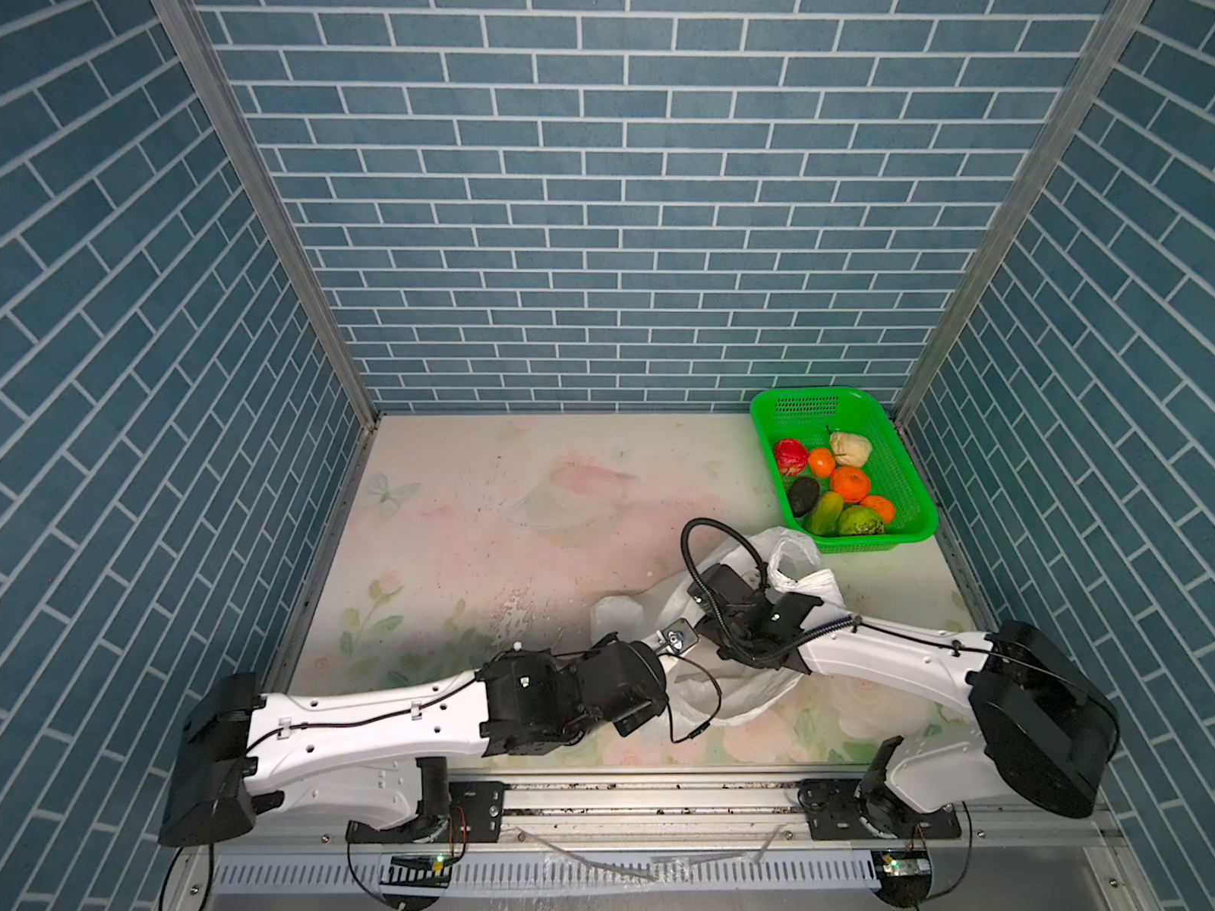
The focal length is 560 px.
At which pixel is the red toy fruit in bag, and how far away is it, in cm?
(792, 457), 108.5 cm
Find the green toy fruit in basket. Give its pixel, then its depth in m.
(853, 519), 0.986 m
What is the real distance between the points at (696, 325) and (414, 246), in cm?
53.8
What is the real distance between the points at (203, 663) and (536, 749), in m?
0.552
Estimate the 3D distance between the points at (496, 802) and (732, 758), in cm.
33.4
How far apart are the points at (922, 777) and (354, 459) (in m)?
1.147
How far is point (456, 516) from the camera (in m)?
1.074
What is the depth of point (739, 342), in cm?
113.4
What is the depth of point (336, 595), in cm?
96.3
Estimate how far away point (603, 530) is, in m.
1.055
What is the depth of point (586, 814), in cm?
76.3
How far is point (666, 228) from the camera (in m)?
0.952
